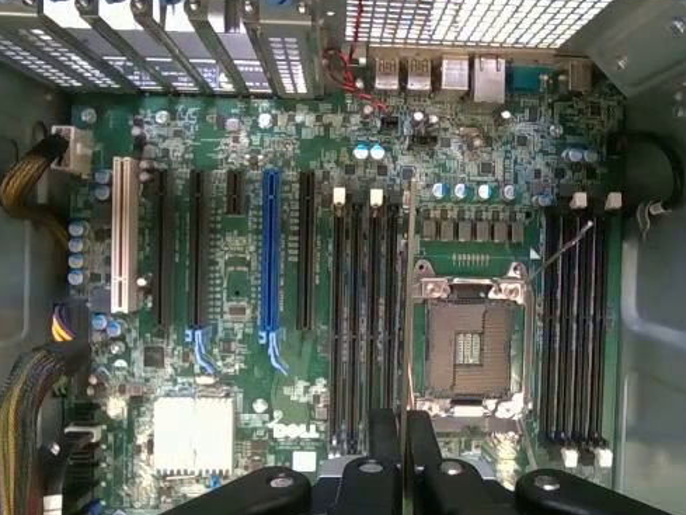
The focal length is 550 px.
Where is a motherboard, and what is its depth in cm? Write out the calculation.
Location: (293, 265)
Edge pixels: (87, 315), (617, 305)
Size in the image = sqrt((617 - 87)**2 + (315 - 305)**2) = 530 px
Actual size ~ 31.1 cm
Depth = focal length * actual size / size in the image = 550 * 31.1 / 530 = 32.3 cm
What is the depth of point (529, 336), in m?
0.327
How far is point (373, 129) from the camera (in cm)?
32.2
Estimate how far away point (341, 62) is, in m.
0.298
